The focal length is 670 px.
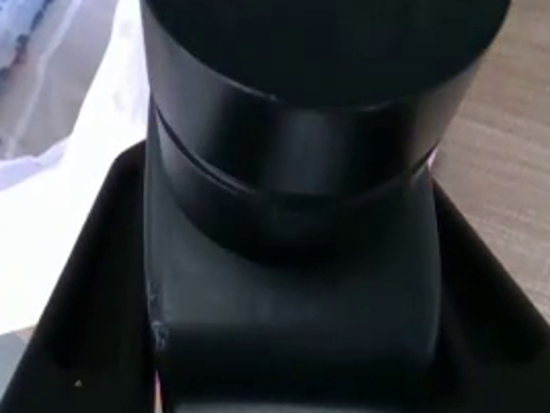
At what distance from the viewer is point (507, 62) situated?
32.4 centimetres

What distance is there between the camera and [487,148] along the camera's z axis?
0.315 m

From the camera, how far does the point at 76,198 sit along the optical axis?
35.1 cm

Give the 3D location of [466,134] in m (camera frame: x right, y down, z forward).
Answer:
(0.087, -0.034, 0.320)

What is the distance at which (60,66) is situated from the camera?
44.3 centimetres

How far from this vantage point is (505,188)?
30.7 centimetres

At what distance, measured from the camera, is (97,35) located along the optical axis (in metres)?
0.440

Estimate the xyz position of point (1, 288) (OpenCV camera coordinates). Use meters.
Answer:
(-0.153, 0.046, 0.356)

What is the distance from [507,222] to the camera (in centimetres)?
30.2

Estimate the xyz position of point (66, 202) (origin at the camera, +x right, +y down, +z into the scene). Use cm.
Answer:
(-11.3, -0.2, 34.9)

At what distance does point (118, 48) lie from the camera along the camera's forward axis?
347 mm

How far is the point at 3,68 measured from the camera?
45.3 centimetres
